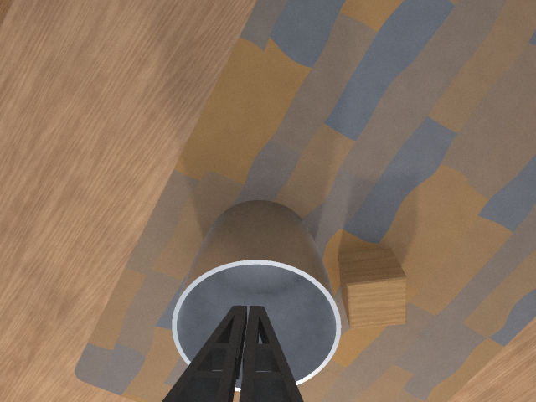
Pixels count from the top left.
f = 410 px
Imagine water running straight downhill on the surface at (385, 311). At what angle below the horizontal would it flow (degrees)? 0°.
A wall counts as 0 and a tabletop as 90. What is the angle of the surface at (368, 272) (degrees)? 0°.
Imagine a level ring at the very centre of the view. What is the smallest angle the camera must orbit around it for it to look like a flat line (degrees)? 66°.
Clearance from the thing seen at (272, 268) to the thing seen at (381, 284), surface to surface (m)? 0.02m.
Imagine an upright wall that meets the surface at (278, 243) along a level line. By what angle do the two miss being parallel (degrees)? 2°.
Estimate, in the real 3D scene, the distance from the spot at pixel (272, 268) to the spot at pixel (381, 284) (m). 0.11m.
